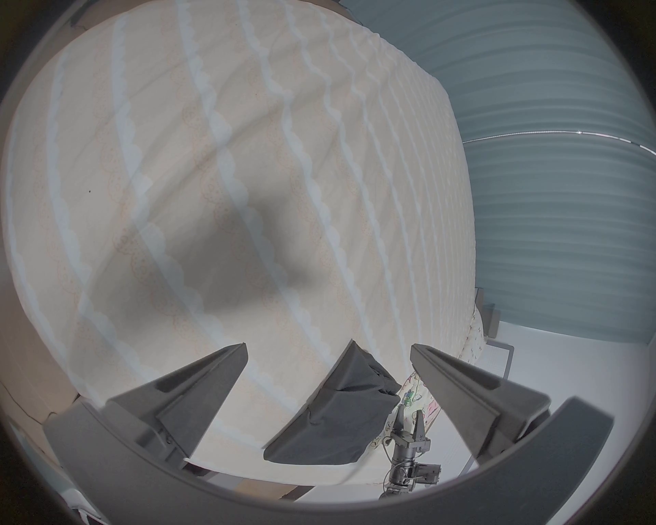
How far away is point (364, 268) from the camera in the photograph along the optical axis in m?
0.245

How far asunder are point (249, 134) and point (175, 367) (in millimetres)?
217

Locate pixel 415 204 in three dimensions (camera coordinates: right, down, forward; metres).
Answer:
(0.182, -0.118, 0.330)

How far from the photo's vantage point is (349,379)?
226 millimetres

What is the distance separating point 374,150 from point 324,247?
179mm

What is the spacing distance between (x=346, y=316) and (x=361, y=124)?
0.913 feet

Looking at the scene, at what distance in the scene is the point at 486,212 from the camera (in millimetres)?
1049

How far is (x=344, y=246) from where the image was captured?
218 millimetres

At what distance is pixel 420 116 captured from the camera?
13.90 inches

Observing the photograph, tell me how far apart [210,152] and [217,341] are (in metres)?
0.162

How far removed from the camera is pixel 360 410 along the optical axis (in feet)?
0.795

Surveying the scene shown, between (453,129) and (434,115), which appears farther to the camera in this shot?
(453,129)

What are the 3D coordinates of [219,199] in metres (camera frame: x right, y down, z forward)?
(-0.088, -0.052, 0.128)

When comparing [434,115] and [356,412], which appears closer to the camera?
[356,412]

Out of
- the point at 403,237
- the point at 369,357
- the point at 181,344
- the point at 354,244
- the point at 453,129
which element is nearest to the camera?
the point at 181,344

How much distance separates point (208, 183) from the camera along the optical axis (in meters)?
0.120

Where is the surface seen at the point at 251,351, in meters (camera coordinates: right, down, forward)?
(-0.073, 0.087, 0.156)

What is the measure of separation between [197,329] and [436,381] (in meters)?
0.169

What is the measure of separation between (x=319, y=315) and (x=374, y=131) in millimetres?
286

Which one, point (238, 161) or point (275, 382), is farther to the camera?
point (275, 382)

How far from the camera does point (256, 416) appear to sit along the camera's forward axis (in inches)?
6.29

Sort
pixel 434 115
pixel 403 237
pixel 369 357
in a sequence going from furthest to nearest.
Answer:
pixel 434 115, pixel 403 237, pixel 369 357

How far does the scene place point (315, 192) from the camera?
185 millimetres
